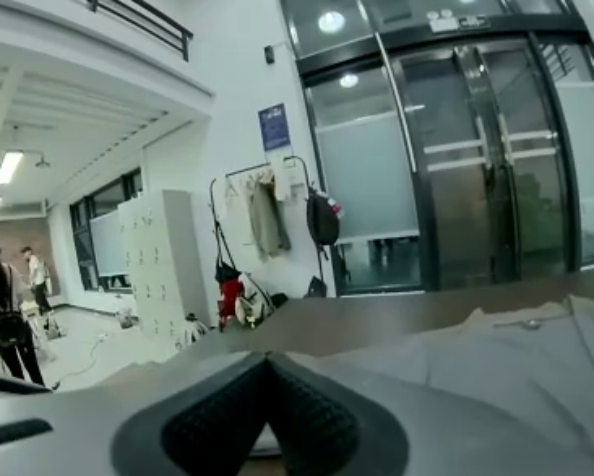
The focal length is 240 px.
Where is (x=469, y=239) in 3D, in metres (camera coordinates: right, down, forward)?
(1.674, 0.018, 2.156)

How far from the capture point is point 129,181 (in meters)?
3.634

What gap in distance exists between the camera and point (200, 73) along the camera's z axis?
2267 millimetres

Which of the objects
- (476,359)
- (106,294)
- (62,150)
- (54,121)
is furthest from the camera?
(106,294)

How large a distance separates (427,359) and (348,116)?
255.9 centimetres

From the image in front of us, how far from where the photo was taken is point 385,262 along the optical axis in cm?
250.3

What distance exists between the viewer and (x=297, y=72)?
2.350 m

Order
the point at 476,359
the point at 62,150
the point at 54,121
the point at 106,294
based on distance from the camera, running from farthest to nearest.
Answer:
the point at 106,294 > the point at 62,150 > the point at 54,121 > the point at 476,359

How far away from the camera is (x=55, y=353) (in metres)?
2.256

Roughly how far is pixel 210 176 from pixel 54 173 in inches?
138.64

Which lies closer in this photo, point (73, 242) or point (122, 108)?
point (122, 108)

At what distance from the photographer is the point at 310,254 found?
2360 mm

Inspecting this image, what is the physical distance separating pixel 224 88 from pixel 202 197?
128.8 cm

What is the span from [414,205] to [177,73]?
2.661 m

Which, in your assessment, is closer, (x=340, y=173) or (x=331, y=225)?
(x=331, y=225)

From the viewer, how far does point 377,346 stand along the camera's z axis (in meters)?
0.369

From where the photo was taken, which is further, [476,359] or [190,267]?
[190,267]

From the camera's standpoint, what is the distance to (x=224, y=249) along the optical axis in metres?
2.470

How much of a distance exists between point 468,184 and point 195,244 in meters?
2.973

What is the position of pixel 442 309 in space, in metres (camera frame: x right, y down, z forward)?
(0.298, 0.144, 0.461)

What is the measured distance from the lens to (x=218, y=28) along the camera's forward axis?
2340 millimetres

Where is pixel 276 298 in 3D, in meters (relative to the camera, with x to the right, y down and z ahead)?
(-0.192, 0.586, 2.341)

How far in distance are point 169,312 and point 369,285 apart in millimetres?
2258
